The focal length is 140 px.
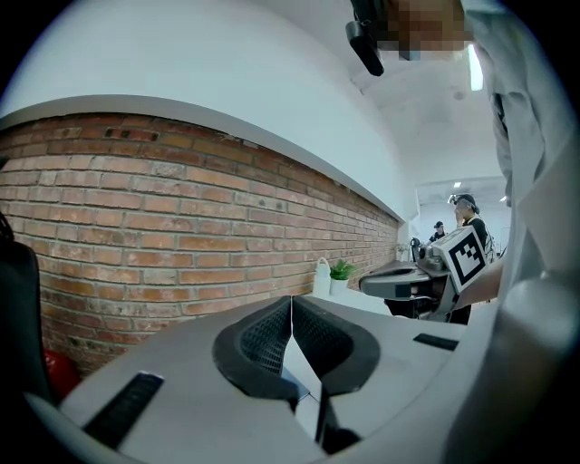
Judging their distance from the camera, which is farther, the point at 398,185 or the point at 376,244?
the point at 398,185

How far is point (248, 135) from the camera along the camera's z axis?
446mm

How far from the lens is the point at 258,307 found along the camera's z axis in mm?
86

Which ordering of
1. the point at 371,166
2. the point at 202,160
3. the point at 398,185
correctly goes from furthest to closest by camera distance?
the point at 398,185, the point at 371,166, the point at 202,160

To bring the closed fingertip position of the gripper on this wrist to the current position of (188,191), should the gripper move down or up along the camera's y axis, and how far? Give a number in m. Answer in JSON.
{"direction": "up", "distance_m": 0.187}

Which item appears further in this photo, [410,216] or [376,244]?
[410,216]

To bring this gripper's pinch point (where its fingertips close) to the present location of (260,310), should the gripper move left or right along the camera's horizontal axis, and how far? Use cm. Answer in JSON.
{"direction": "left", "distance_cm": 2.8}

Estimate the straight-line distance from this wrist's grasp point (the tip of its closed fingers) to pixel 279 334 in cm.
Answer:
3.7

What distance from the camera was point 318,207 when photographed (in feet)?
2.576

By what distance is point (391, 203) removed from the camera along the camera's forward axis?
54.32 inches

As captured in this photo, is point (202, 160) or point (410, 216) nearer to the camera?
point (202, 160)

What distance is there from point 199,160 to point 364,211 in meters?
1.297

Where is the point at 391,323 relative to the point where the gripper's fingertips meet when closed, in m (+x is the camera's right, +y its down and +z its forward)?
(0.045, -0.005, -0.057)

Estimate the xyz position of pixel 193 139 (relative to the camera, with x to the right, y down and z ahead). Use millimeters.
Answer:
(-358, -340, 388)

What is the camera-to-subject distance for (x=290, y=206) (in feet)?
2.166

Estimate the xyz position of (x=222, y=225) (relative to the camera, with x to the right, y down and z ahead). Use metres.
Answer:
(-0.247, -0.020, 0.469)

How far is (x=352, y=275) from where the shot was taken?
105.7 cm

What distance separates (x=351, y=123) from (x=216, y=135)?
924 mm

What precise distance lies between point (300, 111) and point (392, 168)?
1.692m

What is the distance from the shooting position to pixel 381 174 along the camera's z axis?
1137 mm

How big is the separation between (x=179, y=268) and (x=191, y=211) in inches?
7.76

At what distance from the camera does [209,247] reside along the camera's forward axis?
0.440 metres

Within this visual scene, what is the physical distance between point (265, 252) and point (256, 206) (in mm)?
199

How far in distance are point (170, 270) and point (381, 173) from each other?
1682mm

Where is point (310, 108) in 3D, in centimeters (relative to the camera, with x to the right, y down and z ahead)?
(10.2, -61.7, 54.9)

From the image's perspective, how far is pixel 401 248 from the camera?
2.006 metres

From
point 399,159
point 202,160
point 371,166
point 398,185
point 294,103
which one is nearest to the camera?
point 202,160
